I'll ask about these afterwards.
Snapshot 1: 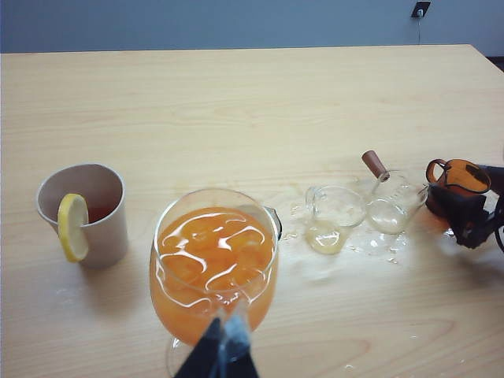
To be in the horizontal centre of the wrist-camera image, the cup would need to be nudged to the left.
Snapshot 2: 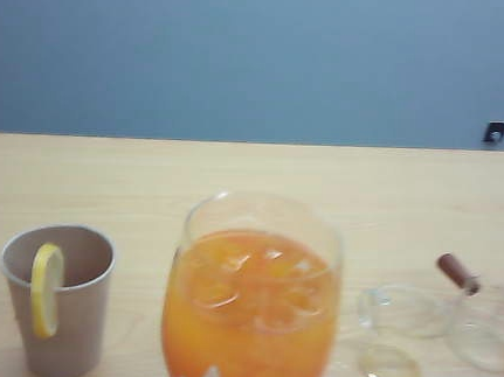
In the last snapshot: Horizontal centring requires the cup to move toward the right.
